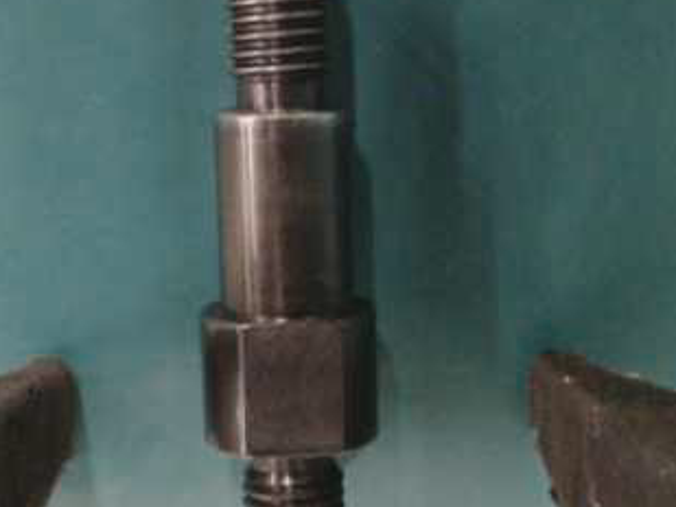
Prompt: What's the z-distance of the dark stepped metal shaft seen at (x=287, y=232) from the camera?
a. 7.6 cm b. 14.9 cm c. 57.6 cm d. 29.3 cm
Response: b

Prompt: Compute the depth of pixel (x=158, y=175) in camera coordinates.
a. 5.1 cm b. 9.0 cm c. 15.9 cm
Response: c

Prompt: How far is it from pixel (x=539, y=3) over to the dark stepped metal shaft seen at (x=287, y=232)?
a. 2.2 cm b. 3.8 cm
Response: b

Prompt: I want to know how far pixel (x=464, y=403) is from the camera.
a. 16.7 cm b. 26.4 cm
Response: a

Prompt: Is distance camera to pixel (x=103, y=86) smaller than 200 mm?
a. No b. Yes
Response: b

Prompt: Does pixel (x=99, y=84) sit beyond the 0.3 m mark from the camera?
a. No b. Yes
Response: a

